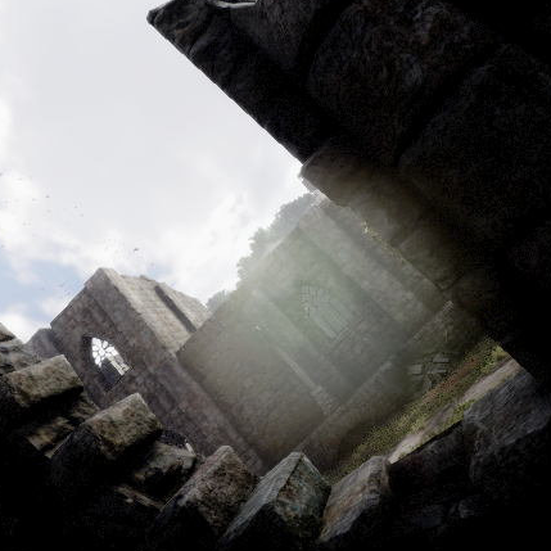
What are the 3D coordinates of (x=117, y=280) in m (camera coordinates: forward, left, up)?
(21.29, 8.32, -0.27)

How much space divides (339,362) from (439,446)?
626 inches

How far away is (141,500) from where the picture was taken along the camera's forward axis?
327cm

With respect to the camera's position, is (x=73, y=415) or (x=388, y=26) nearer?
(x=388, y=26)

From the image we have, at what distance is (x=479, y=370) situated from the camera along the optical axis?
12.6 metres

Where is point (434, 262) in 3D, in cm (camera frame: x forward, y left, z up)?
(206, -78, 6)

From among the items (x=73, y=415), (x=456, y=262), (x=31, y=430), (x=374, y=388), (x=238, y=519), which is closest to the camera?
(x=456, y=262)

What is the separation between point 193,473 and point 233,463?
37 cm

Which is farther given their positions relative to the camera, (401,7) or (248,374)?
(248,374)

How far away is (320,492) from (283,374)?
1603cm

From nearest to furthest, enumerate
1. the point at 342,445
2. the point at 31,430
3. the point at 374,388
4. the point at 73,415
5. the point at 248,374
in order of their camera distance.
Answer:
the point at 31,430 → the point at 73,415 → the point at 374,388 → the point at 342,445 → the point at 248,374

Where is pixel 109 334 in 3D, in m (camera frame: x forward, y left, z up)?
(20.82, 8.52, -3.04)

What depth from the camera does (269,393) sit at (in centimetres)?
1911

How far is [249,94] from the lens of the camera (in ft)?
7.55

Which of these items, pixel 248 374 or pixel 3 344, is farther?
pixel 248 374

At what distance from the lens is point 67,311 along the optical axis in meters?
21.4

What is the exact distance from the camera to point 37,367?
409 cm

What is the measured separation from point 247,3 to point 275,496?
3088mm

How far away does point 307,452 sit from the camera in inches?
656

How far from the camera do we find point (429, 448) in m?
3.09

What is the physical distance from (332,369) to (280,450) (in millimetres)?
4404

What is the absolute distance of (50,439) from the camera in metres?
3.75

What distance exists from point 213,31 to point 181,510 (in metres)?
3.26
